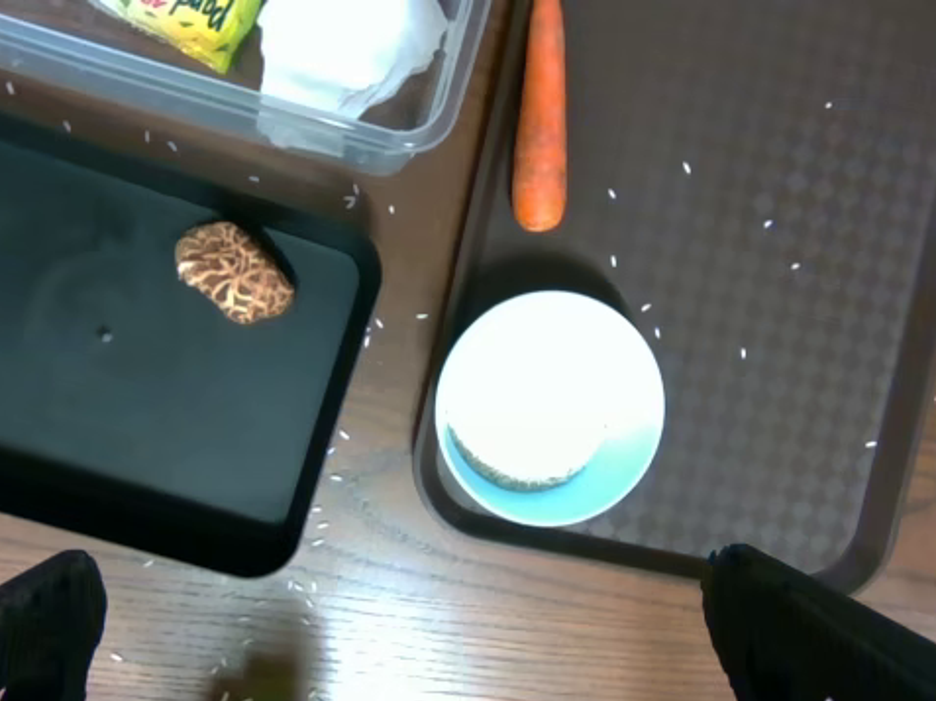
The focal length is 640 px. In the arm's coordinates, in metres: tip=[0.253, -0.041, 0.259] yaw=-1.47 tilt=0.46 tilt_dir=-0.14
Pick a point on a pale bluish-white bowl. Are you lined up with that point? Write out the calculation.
Pale bluish-white bowl: pixel (593, 326)
Where the gripper would land: (346, 407)
Offset right in the picture ≈ 0.127 m
Offset up in the picture ≈ 0.046 m
Picture right, in the arm's axes = (cos(yaw), sin(yaw)) = (cos(-1.47), sin(-1.47)) = (0.101, -0.995)
Picture up, in the arm's axes = (-sin(yaw), cos(yaw)) = (0.995, 0.101)
Move = offset right × picture right + offset up × picture up = 0.127 × (0.101, -0.995) + 0.046 × (0.995, 0.101) = (0.059, -0.122) m
Goal = tip + move = (0.253, -0.041) + (0.059, -0.122) = (0.312, -0.163) m
Length of the move = √(0.059² + (-0.122)²) = 0.136 m
Lined up (within 0.02 m)? 0.136 ≥ 0.02, so no
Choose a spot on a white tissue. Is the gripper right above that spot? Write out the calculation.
White tissue: pixel (346, 48)
Where the gripper would land: (346, 407)
Offset right in the picture ≈ -0.004 m
Offset up in the picture ≈ 0.189 m
Picture right, in the arm's axes = (cos(yaw), sin(yaw)) = (cos(-1.47), sin(-1.47)) = (0.101, -0.995)
Picture up, in the arm's axes = (-sin(yaw), cos(yaw)) = (0.995, 0.101)
Move = offset right × picture right + offset up × picture up = -0.004 × (0.101, -0.995) + 0.189 × (0.995, 0.101) = (0.188, 0.023) m
Goal = tip + move = (0.253, -0.041) + (0.188, 0.023) = (0.441, -0.018) m
Length of the move = √(0.188² + 0.023²) = 0.189 m
Lined up (within 0.02 m)? 0.189 ≥ 0.02, so no
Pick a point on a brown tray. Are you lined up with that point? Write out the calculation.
Brown tray: pixel (781, 120)
Where the gripper would land: (346, 407)
Offset right in the picture ≈ 0.257 m
Offset up in the picture ≈ 0.173 m
Picture right, in the arm's axes = (cos(yaw), sin(yaw)) = (cos(-1.47), sin(-1.47)) = (0.101, -0.995)
Picture up, in the arm's axes = (-sin(yaw), cos(yaw)) = (0.995, 0.101)
Move = offset right × picture right + offset up × picture up = 0.257 × (0.101, -0.995) + 0.173 × (0.995, 0.101) = (0.198, -0.238) m
Goal = tip + move = (0.253, -0.041) + (0.198, -0.238) = (0.451, -0.279) m
Length of the move = √(0.198² + (-0.238)²) = 0.310 m
Lined up (within 0.02 m)? 0.310 ≥ 0.02, so no
